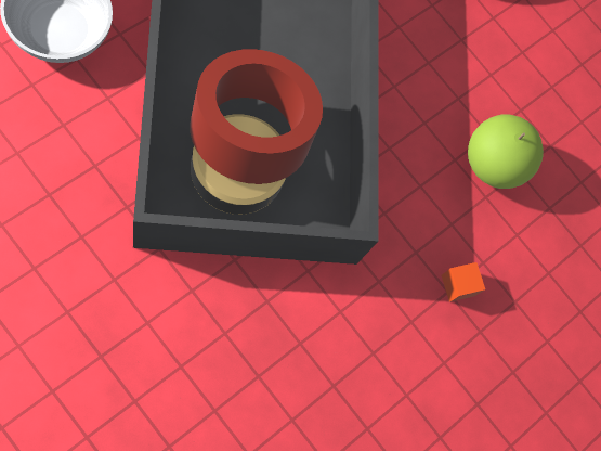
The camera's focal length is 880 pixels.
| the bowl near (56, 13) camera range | 32 inches. |
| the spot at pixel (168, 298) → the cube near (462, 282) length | 10 inches. |
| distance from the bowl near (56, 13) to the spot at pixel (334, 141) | 11 inches. |
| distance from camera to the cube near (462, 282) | 31 inches. |
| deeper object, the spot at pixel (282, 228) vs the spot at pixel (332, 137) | The spot at pixel (332, 137). |
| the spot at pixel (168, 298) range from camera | 30 inches. |
